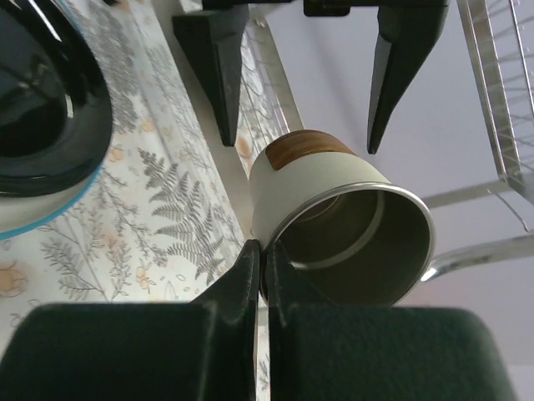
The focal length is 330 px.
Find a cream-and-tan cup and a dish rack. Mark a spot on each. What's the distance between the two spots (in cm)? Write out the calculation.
Cream-and-tan cup: pixel (356, 233), depth ≈ 18.3 cm
Dish rack: pixel (486, 31), depth ≈ 44.2 cm
Difference in the image plane ≈ 35.4 cm
Depth difference = 44.2 - 18.3 = 25.9 cm
Distance = √(difference in the image plane² + depth difference²) = √(35.4² + 25.9²) = 43.9 cm
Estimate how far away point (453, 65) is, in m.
0.57
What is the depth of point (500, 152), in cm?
46.1
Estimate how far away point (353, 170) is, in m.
0.13
